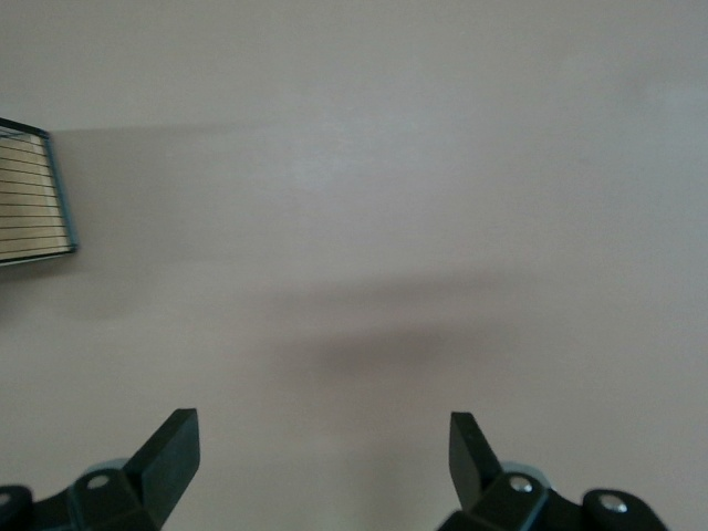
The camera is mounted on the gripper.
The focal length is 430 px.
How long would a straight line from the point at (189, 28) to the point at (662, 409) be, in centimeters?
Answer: 78.8 cm
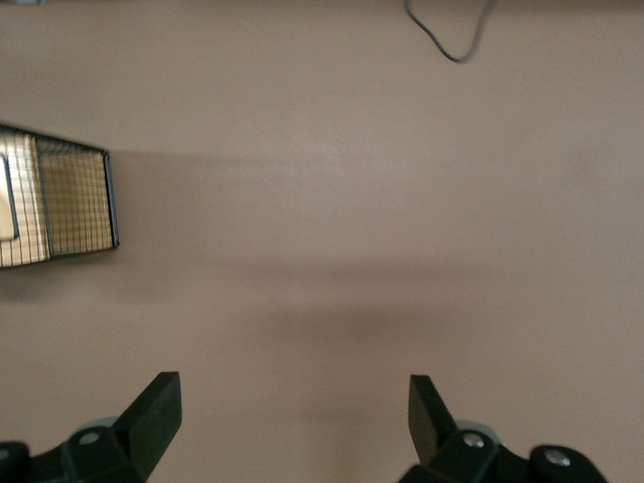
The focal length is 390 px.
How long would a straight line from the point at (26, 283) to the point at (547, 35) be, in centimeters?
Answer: 90.1 cm
